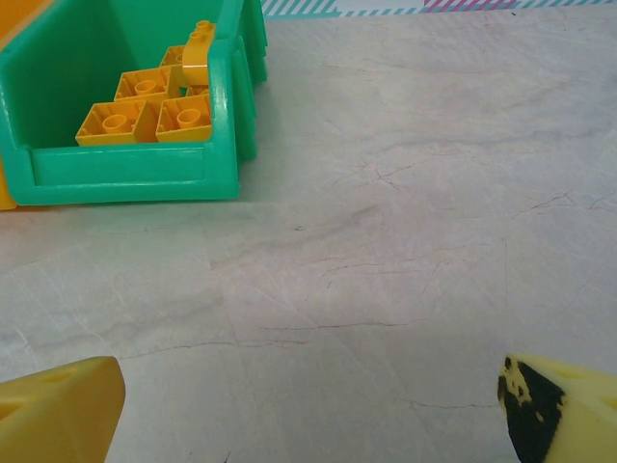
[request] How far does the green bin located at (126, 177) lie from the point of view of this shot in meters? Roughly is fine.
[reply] 0.19
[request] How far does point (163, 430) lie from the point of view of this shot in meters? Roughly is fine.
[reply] 0.15
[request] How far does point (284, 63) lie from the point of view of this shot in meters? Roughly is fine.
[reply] 0.32
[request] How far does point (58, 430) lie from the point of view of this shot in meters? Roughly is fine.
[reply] 0.07
